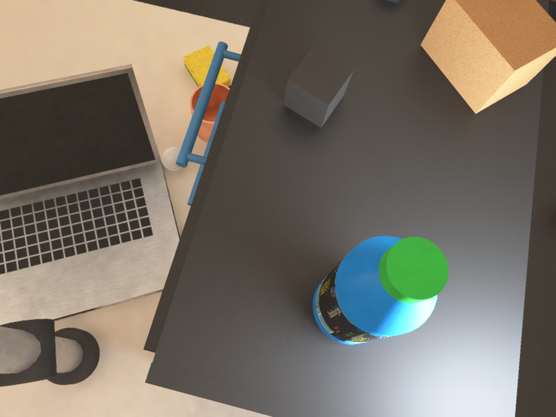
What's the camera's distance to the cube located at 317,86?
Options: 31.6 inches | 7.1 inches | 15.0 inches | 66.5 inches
15.0 inches
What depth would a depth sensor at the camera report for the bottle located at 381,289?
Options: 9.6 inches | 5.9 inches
9.6 inches
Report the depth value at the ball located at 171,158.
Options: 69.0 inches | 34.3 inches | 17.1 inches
34.3 inches
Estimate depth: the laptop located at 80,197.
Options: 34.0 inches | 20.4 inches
34.0 inches
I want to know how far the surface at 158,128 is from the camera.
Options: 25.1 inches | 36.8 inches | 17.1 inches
36.8 inches
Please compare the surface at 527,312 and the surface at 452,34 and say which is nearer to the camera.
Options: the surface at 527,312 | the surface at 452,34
the surface at 452,34
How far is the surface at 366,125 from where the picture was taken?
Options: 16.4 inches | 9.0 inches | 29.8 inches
16.4 inches
